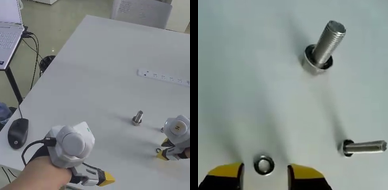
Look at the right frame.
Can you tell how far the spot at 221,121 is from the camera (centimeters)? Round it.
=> 12 cm.
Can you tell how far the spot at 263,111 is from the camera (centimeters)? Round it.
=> 14 cm.
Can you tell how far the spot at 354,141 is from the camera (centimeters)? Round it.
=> 15 cm.
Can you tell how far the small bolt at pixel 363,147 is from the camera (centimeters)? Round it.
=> 11 cm.
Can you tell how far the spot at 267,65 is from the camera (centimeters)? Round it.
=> 16 cm.
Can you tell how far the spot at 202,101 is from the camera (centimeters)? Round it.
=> 12 cm.
